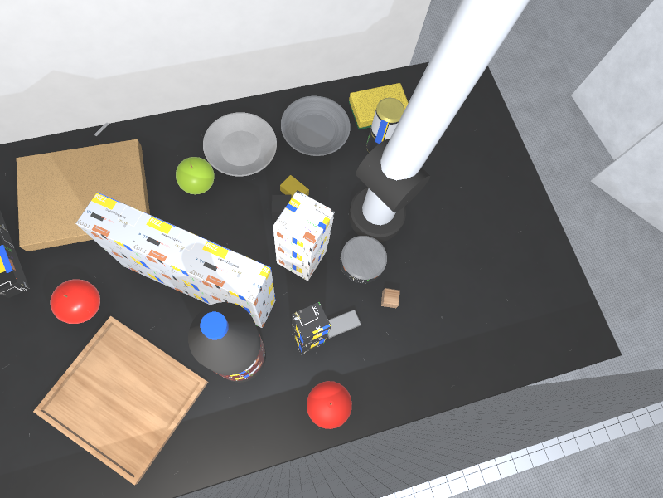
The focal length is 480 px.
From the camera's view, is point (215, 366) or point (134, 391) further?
point (134, 391)

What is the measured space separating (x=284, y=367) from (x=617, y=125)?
71.85 inches

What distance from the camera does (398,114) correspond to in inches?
34.50

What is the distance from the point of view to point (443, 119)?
0.631 metres

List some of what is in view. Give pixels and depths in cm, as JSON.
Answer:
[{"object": "box", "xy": [310, 327], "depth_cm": 68.6}, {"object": "plate", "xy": [239, 144], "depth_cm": 97.9}, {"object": "bottle", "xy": [227, 342], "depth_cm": 58.1}, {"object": "can", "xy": [363, 259], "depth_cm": 88.6}]

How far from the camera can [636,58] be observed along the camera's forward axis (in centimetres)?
179.1

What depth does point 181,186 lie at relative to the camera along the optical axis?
0.901 metres

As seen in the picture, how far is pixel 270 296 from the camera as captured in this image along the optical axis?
31.59 inches

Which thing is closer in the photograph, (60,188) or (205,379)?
(205,379)

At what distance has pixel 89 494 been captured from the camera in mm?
761

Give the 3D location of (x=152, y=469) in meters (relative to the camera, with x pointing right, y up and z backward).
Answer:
(-0.289, -0.354, -0.779)

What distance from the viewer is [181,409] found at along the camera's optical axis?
2.654 feet

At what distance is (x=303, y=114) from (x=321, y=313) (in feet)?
1.611

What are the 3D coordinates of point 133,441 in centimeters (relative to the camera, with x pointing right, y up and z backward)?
(-32.1, -31.3, -78.8)

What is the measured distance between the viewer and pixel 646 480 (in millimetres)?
1647

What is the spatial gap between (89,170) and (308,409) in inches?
23.47

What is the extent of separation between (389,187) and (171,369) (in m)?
0.477

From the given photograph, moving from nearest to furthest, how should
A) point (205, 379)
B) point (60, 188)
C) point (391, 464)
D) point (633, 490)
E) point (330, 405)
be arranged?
point (391, 464)
point (330, 405)
point (205, 379)
point (60, 188)
point (633, 490)
